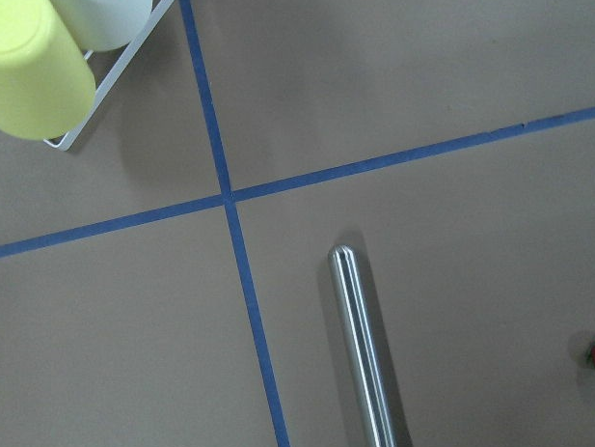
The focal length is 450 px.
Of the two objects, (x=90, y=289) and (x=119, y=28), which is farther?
(x=90, y=289)

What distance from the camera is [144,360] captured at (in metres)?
0.38

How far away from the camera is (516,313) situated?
0.38m

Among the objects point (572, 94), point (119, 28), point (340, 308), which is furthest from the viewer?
point (572, 94)

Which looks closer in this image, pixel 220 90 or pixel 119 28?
pixel 119 28

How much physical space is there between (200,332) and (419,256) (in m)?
0.20

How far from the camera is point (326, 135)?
1.281 ft

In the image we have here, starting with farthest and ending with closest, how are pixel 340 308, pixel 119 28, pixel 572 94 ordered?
pixel 572 94
pixel 340 308
pixel 119 28

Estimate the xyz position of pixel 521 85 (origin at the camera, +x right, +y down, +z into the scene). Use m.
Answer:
(0.197, -0.121, 0.393)

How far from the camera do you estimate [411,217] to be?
0.39 metres

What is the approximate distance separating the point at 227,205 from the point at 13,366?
8.92 inches

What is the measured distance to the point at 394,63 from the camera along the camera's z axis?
39.3 cm

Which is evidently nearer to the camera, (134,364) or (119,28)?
(119,28)

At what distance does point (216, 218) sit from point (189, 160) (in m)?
0.06

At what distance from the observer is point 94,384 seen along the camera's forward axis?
1.245 feet

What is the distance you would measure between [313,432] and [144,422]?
14.3 centimetres

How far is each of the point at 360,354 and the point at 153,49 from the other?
0.31 meters

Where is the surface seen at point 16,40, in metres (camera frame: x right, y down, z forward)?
(-0.149, -0.097, 0.237)

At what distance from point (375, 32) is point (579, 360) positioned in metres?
0.33

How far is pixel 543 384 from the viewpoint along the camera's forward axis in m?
0.38

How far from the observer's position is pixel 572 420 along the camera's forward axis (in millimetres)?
380

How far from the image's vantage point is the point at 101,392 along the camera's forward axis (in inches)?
14.93

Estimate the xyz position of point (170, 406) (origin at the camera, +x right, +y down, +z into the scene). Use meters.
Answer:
(-0.107, 0.155, 0.379)
